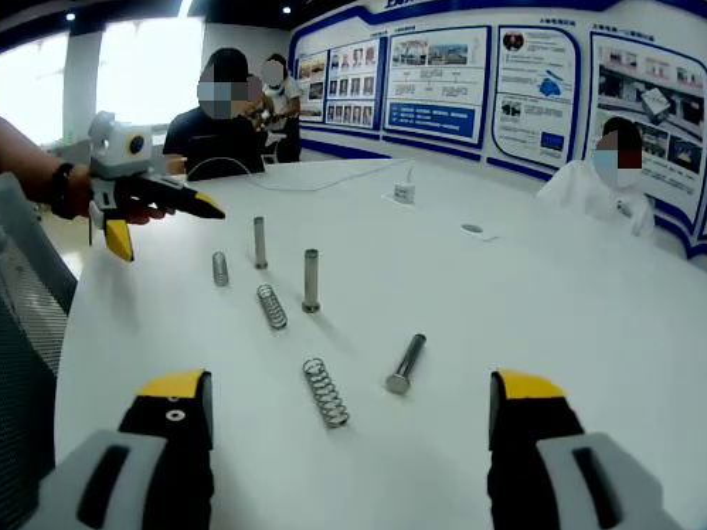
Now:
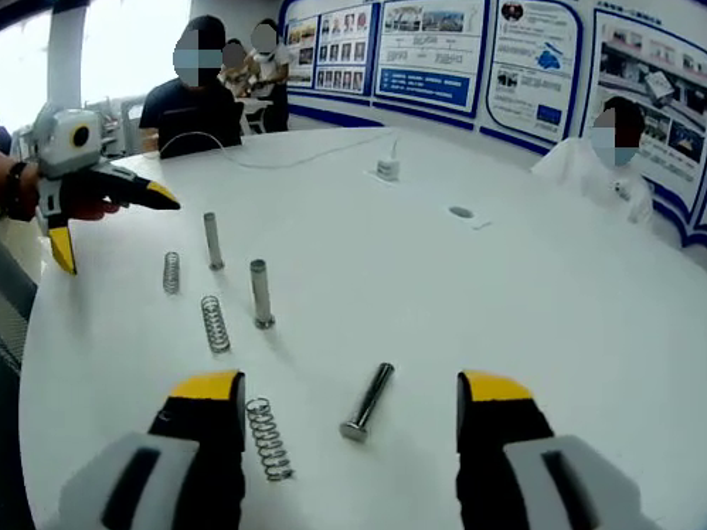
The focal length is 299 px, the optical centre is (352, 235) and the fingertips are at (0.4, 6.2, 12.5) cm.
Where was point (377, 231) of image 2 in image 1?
[400, 242]
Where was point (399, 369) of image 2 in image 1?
[429, 339]
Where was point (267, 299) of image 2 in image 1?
[315, 286]
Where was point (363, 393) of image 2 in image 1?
[401, 358]
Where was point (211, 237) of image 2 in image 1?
[259, 239]
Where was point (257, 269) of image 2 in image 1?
[311, 256]
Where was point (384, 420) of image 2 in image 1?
[421, 377]
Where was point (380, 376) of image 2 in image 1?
[415, 343]
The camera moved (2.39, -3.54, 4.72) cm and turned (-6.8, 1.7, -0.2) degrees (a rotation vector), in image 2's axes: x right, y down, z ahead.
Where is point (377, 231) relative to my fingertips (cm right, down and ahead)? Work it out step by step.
Same point in image 1: (400, 242)
Lens distortion: small
Without the rotation = (400, 242) rotated by (6.8, -1.7, 0.2) degrees = (391, 207)
Parallax in y = 207 - 231 = -24 px
Pixels from centre = 207 - 235 = -28 px
Depth = (focal length · move down - pixels from centre · move ahead) / parallax = (299 · (-3.54) - (-28) · 4.72) / (-24) = (-1058.46 - (-132.16)) / (-24) = -926.3 / (-24) = 38.6 cm
Right of the camera = (x - centre x) · depth / focal length = (377 - 352) · 38.6 / 299 = 3.2 cm
Down from the camera = (y - centre y) · depth / focal length = (231 - 235) · 38.6 / 299 = -0.5 cm
Offset = (right, down, depth) - fingertips = (3.2, -0.5, 38.6) - (0.4, 6.2, 12.5) = (2.8, -6.7, 26.1) cm
Between the fingers? no
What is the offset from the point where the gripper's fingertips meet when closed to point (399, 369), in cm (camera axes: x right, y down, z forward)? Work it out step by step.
Same point in image 1: (429, 339)
Lens distortion: small
Without the rotation = (429, 339) rotated by (6.8, -1.7, 0.2) degrees = (417, 300)
Parallax in y = 300 - 369 = -69 px
Pixels from centre = 300 - 235 = 65 px
Depth = (focal length · move down - pixels from centre · move ahead) / parallax = (299 · (-3.54) - 65 · 4.72) / (-69) = (-1058.46 - 306.8) / (-69) = -1365.26 / (-69) = 19.8 cm
Right of the camera ≈ 3.4 cm
Down from the camera ≈ 9.7 cm
Offset = (right, down, depth) - fingertips = (3.4, 9.7, 19.8) - (0.4, 6.2, 12.5) = (3.0, 3.5, 7.3) cm
Between the fingers? no
